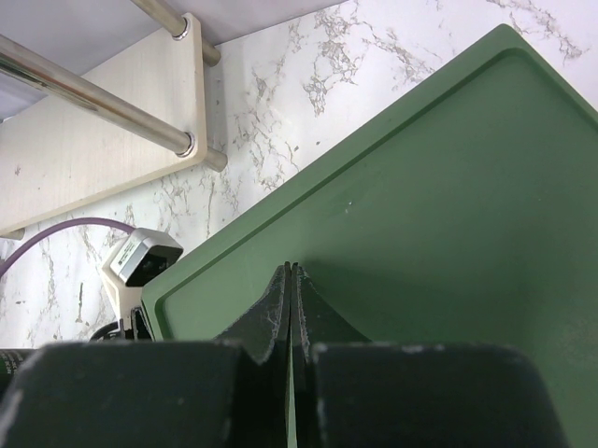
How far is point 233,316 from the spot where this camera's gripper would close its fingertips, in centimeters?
3.6

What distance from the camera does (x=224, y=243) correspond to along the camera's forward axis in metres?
0.167

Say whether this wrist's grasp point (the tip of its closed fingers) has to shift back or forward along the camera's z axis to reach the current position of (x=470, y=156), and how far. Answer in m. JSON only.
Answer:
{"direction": "back", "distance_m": 0.020}

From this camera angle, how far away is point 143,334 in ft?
0.819

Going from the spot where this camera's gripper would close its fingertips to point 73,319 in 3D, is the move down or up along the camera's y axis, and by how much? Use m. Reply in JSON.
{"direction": "down", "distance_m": 0.123}

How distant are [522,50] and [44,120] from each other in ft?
2.160

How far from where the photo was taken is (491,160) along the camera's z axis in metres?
0.126

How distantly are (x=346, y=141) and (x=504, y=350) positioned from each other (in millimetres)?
121

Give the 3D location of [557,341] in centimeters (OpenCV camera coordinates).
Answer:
(8.1, 3.6, 11.3)

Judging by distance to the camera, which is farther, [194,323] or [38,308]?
[38,308]

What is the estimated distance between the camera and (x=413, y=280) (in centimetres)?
13.2

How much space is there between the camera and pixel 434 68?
1.205ft

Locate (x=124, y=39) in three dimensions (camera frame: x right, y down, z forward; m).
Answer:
(-0.237, -0.255, 0.497)

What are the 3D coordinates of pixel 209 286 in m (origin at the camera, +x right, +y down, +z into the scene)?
(-0.041, 0.029, 0.172)

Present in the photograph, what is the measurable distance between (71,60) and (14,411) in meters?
0.653

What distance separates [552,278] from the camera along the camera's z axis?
0.115 m

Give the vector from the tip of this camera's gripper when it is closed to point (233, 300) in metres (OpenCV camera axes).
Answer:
(-0.027, 0.013, 0.016)

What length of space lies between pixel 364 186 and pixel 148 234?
203 mm

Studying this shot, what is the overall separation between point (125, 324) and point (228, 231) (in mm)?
145

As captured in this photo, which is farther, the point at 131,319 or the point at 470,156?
the point at 131,319

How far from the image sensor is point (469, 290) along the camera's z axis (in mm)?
125

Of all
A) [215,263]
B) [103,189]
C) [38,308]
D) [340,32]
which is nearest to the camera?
[215,263]

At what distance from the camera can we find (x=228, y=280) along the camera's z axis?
0.549ft

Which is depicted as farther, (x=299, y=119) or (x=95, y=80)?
(x=95, y=80)

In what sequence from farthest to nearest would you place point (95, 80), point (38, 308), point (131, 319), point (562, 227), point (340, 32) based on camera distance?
point (38, 308)
point (95, 80)
point (340, 32)
point (131, 319)
point (562, 227)

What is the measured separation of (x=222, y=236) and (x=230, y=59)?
15.95 inches

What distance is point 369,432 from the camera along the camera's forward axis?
0.098 ft
